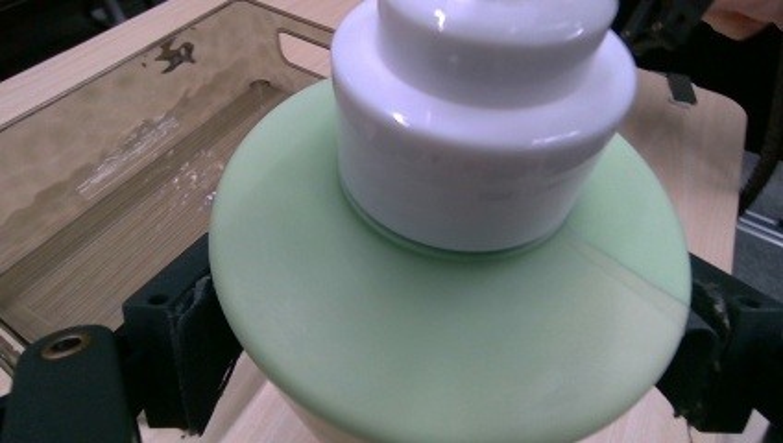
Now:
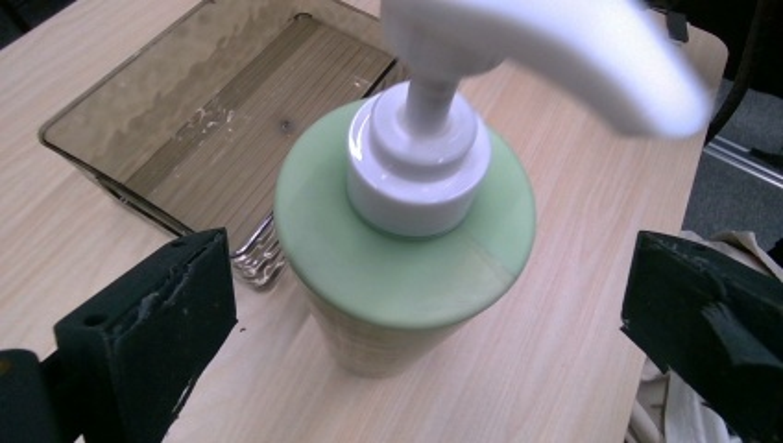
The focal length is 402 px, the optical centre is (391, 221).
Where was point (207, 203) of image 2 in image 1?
[103, 298]
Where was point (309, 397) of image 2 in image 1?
out of view
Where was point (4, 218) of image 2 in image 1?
out of view
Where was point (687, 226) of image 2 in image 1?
hidden
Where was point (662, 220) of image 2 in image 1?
hidden
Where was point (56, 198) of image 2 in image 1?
out of view
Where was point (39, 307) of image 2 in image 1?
out of view
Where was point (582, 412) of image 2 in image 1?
out of view
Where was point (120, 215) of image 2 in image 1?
out of view
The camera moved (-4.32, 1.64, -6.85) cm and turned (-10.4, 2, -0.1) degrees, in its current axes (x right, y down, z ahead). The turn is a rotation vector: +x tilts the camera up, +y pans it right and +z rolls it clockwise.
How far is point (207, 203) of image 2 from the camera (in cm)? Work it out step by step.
Same point in image 1: (103, 298)
Lens distortion: small
Without the rotation = (103, 298) rotated by (10.4, -2, 0.1) degrees = (87, 225)
Parallax in x = 87 - 207 = -120 px
Pixels from centre = 87 - 391 = -304 px
Depth = (focal length * move right - pixels from centre * move ahead) / parallax = (402 * (-4.32) - (-304) * (-6.85)) / (-120) = (-1736.64 - 2082.4) / (-120) = -3819.04 / (-120) = 31.8 cm
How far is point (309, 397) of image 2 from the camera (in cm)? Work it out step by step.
Same point in image 1: out of view, so can't triangulate
Depth by eye ≈ 26.0 cm
